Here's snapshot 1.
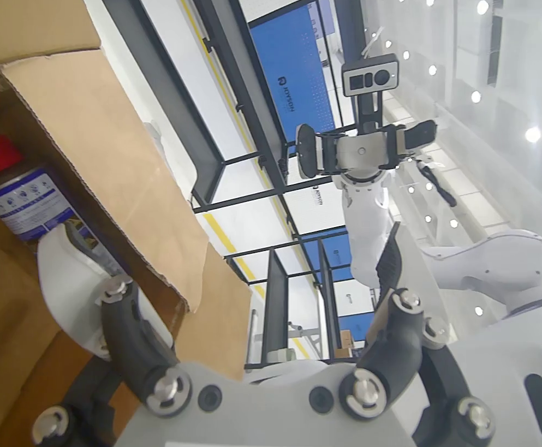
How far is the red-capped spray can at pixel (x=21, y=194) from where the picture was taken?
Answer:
About 21.8 cm.
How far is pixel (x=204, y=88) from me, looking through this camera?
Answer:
About 250.9 cm.
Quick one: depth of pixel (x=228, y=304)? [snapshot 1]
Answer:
About 34.0 cm.
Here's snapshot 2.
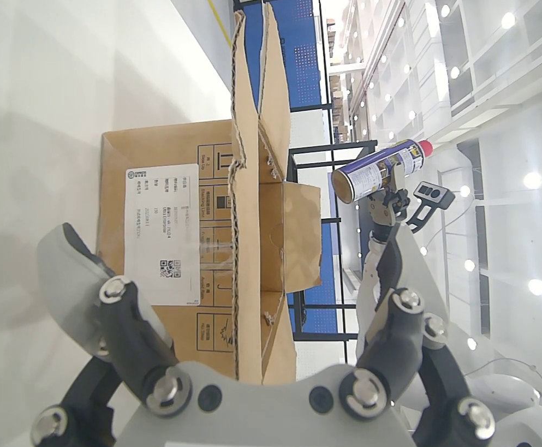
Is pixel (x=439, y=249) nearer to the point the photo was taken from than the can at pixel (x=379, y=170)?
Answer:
No.
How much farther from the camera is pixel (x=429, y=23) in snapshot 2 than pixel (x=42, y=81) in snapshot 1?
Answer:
390.7 cm.
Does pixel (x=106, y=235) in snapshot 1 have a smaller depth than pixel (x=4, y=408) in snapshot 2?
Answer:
No.
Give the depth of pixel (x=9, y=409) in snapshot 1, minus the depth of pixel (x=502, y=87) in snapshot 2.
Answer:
-336.1 cm.
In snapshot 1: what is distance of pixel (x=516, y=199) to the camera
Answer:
About 427.7 cm.
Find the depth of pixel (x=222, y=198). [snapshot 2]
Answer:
About 23.8 cm.
